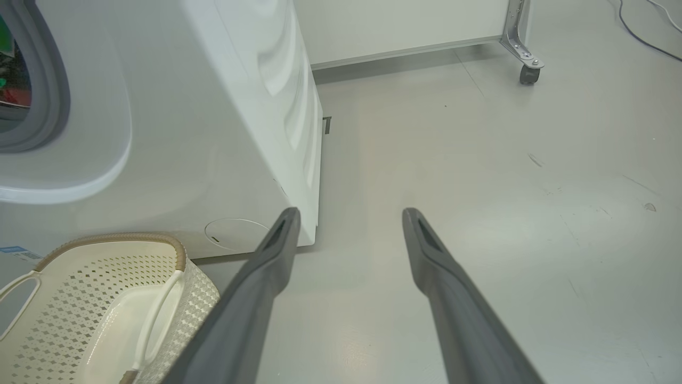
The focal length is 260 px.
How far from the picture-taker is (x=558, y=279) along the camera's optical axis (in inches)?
12.67

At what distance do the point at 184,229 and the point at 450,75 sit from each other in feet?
2.31

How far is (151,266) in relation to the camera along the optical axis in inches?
14.86

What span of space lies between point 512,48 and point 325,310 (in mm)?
742

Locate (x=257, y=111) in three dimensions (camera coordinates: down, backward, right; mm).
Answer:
(-96, -246, -76)

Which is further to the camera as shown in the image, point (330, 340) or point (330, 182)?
point (330, 182)

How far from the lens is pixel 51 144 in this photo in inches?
9.86

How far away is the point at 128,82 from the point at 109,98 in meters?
0.04

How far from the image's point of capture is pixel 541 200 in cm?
40.0

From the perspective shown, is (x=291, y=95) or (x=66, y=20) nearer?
(x=66, y=20)

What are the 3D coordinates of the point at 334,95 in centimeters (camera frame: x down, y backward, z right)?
(-32.3, -71.4, -1.2)

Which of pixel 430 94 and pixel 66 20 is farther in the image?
pixel 430 94

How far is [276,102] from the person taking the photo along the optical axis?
0.989 feet

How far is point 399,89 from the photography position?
0.67 metres

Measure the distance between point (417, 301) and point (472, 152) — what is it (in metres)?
0.32

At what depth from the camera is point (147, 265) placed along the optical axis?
1.245 ft

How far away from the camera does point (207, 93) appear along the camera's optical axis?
0.666ft

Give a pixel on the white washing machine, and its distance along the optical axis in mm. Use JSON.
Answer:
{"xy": [213, 106], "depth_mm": 212}
